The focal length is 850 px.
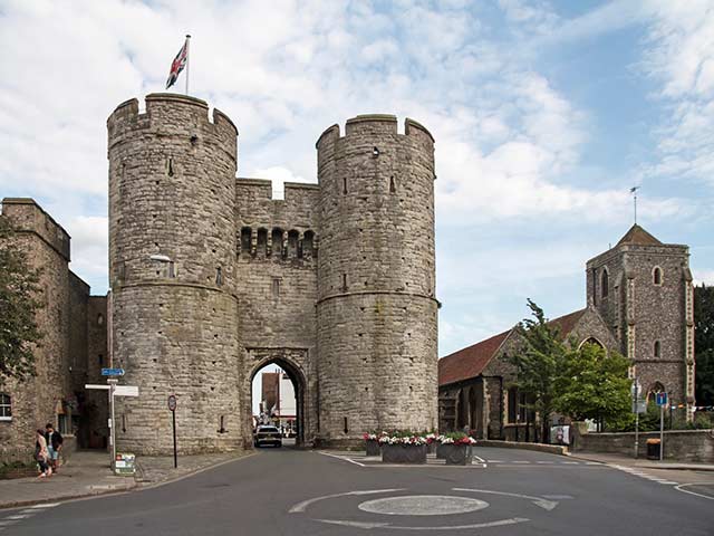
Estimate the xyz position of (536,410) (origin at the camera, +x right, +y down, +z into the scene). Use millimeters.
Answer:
(9645, 7662, 45781)

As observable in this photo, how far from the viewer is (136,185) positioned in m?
34.7

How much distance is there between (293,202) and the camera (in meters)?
40.2

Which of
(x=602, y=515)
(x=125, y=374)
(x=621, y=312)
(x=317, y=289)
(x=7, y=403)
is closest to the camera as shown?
(x=602, y=515)

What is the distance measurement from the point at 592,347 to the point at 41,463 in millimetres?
28617

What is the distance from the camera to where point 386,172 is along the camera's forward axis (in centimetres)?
3797

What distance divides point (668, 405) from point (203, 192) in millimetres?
33978

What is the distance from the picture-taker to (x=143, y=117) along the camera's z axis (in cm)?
3500

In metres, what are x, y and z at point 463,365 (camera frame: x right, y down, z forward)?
(7.76, 7.11, 61.88)

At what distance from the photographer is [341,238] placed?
38.4 m

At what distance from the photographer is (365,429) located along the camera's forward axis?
1438 inches

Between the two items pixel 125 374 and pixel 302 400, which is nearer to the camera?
pixel 125 374

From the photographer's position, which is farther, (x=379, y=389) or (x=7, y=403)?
(x=379, y=389)

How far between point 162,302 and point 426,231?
12.4m

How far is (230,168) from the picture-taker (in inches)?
1481

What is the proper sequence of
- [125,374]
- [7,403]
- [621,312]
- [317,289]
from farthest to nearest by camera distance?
[621,312] > [317,289] > [125,374] > [7,403]

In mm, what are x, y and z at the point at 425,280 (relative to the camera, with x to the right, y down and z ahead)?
(3111, 582, 38531)

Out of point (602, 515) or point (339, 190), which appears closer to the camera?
point (602, 515)

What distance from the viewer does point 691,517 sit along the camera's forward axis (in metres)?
12.3

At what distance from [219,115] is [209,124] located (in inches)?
36.7

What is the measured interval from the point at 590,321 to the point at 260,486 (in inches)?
1725

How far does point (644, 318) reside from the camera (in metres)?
63.3

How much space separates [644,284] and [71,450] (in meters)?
46.7
